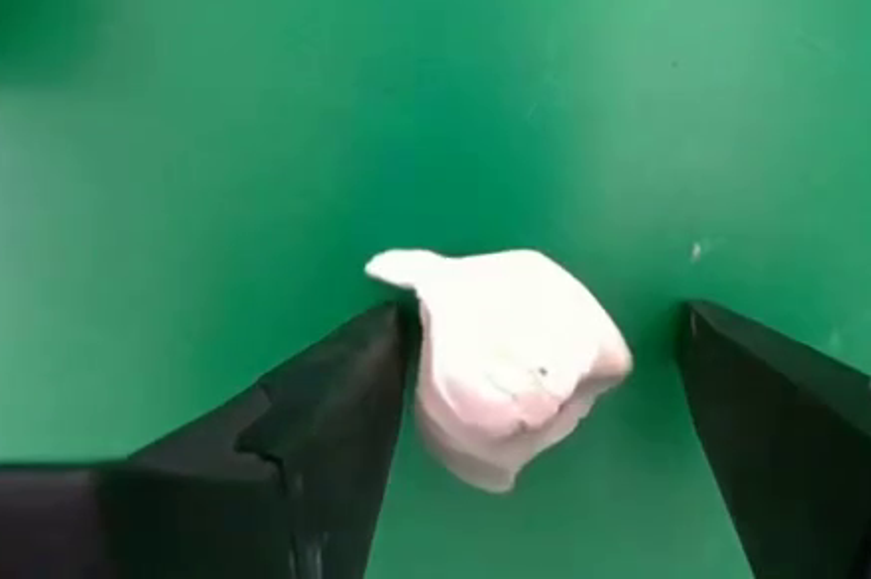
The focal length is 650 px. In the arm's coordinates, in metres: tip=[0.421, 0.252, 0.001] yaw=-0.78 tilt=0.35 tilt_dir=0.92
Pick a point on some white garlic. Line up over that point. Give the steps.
White garlic: pixel (508, 357)
Where the gripper would land: (538, 332)
Offset right in the image ≈ -0.005 m
Offset up in the image ≈ -0.001 m
Image right, in the arm's axes = (cos(yaw), sin(yaw)) = (cos(-0.78), sin(-0.78)) = (0.711, -0.703)
Image up, in the arm's axes = (-sin(yaw), cos(yaw)) = (0.703, 0.711)
Move = offset right × image right + offset up × image up = -0.005 × (0.711, -0.703) + (-0.001) × (0.703, 0.711) = (-0.004, 0.003) m
Goal = tip + move = (0.421, 0.252) + (-0.004, 0.003) = (0.417, 0.255) m
Distance to move = √((-0.004)² + 0.003²) = 0.005 m
Lined up already (within 0.02 m)? 0.005 < 0.02, so yes
